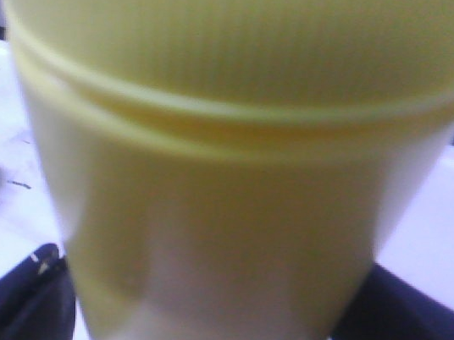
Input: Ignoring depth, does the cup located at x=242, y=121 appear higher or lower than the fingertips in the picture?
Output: higher
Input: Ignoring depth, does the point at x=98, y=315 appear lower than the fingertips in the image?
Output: yes
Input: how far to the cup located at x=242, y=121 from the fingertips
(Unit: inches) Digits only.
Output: 1.7
